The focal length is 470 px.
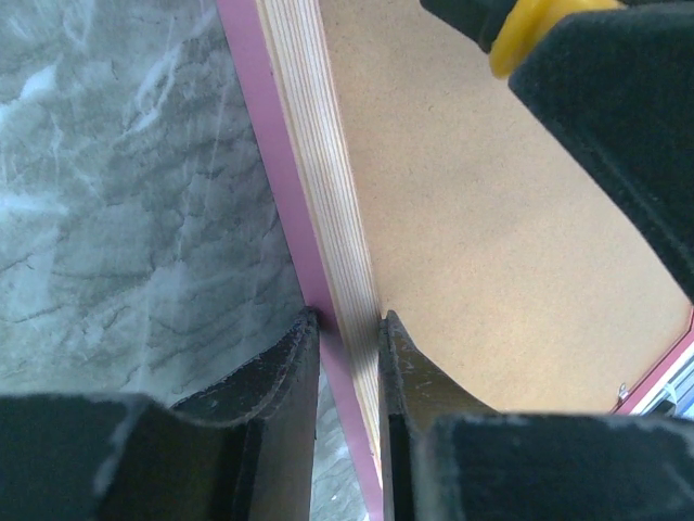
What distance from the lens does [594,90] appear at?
6.0cm

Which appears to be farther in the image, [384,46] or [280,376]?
[384,46]

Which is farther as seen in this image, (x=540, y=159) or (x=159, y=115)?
(x=540, y=159)

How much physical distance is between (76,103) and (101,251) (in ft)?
0.11

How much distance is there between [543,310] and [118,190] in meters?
0.19

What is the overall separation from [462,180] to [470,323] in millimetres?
63

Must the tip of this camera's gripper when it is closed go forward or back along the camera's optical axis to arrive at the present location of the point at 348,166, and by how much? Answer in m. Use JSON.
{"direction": "back", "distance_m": 0.021}

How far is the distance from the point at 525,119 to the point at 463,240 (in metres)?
0.05

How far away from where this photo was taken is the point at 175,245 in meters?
0.12

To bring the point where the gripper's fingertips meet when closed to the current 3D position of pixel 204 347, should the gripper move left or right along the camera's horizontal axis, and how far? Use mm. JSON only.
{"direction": "left", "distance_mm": 43}

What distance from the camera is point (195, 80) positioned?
0.11 meters

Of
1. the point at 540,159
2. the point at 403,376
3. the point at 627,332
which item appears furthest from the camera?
the point at 627,332

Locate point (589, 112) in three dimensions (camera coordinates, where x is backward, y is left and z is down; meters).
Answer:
(-0.062, -0.033, -0.020)

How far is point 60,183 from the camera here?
10.4cm

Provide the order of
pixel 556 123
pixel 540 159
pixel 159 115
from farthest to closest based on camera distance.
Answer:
pixel 540 159 > pixel 159 115 > pixel 556 123

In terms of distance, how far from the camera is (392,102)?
138 mm

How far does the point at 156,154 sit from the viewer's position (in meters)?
0.11

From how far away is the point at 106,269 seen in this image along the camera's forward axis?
11.5 cm

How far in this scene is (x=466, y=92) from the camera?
0.15m

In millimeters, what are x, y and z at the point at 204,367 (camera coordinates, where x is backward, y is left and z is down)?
(-138, 41, 31)

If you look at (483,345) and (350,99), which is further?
(483,345)

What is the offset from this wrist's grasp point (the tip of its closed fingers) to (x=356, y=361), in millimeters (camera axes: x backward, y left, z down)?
(-5, -1, 15)

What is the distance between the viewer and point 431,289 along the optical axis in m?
0.17

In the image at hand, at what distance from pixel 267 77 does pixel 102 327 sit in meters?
0.07

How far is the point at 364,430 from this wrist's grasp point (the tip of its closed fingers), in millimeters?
49

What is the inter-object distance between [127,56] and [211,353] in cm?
7.9

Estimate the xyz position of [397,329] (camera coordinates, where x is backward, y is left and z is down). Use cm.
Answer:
(-12.1, -1.3, 1.8)
